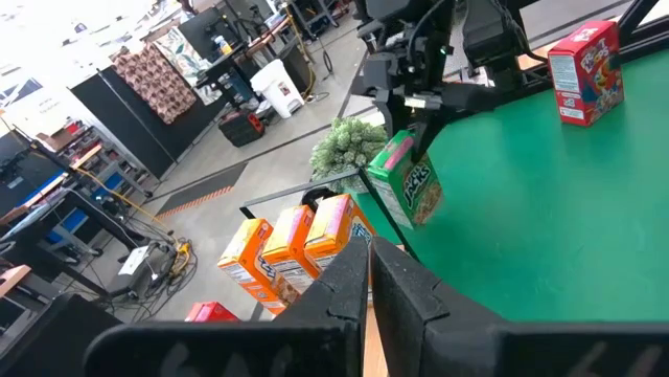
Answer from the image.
**Question:** If the red box @ (583, 58) were slid to the green box @ (405, 181), which way would it move in the image, down or up?
**Answer:** down

**Question:** With the green box @ (405, 181) as reference, answer right or left: where is the red box @ (583, 58) in the image?
**Answer:** right

